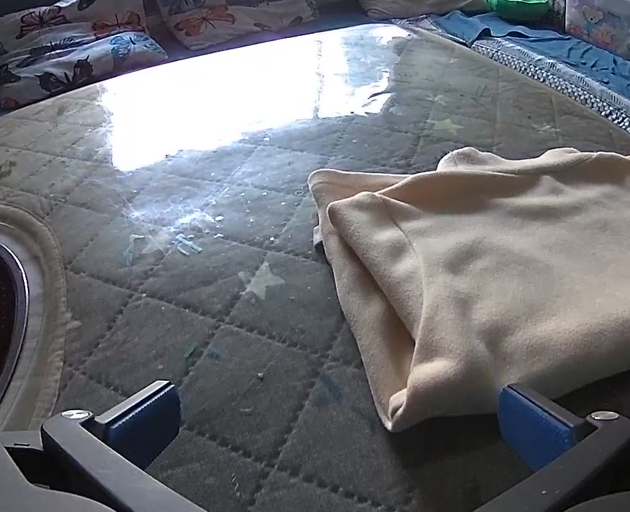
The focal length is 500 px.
Input: Which of the two, point (348, 508) or point (239, 353), is further from the camera?
Output: Point (239, 353)
Input: More than 800 millimetres between the camera and point (430, 14)? Reply YES or NO.
Output: YES
Input: Compare the depth of point (445, 184) and point (268, 330); which is closer to the camera?
Output: Point (268, 330)
Input: What's the distance from my viewpoint to point (90, 132)?
Output: 396 millimetres
Input: Find the distance between point (166, 41) and point (348, 508).
Output: 1827 millimetres
